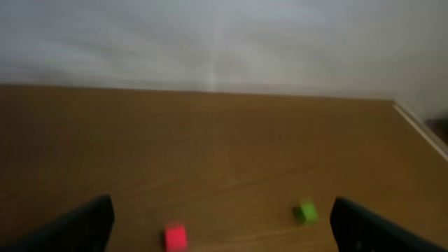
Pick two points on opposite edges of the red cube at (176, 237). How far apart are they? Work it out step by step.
Real size ≈ 3.1 cm
Edge pixels: (163, 237), (186, 237)
Size in pixels = 186 - 163 = 23 px
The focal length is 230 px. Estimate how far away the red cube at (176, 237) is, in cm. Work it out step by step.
Depth = focal length × real size / size in pixels = 230 × 3.1 / 23 = 31.0 cm
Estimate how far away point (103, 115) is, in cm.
45.0
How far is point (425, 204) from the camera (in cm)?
50.6
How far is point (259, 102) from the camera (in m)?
0.616
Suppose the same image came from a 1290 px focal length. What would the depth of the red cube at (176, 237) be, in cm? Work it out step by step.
Depth = focal length × real size / size in pixels = 1290 × 3.1 / 23 = 173.9 cm
